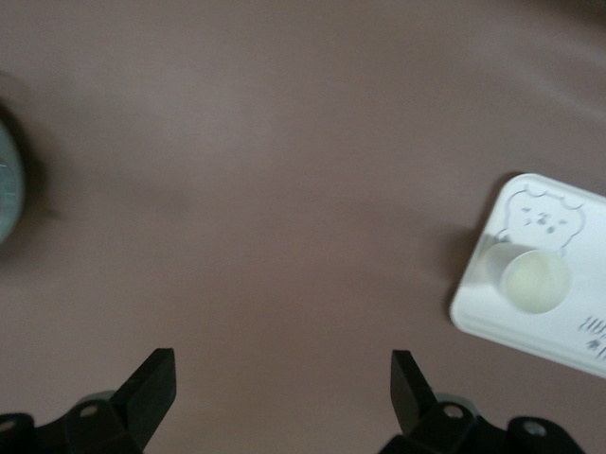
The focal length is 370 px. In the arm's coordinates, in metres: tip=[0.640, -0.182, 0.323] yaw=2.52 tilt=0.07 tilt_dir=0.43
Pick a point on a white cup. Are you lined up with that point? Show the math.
White cup: at (531, 276)
Where the gripper would land: (307, 240)
Error right in the picture ≈ 0.250 m
Error up in the picture ≈ -0.028 m
Picture right, in the arm's axes = (cos(yaw), sin(yaw)) = (cos(2.52), sin(2.52)) = (-0.813, 0.582)
Picture up, in the arm's axes = (-sin(yaw), cos(yaw)) = (-0.582, -0.813)
Move = error right × picture right + error up × picture up = 0.250 × (-0.813, 0.582) + (-0.028) × (-0.582, -0.813) = (-0.187, 0.168) m
Goal = tip + move = (0.640, -0.182) + (-0.187, 0.168) = (0.453, -0.014) m
Distance to move = √((-0.187)² + 0.168²) = 0.251 m
Lined up (within 0.02 m)? 0.251 ≥ 0.02, so no
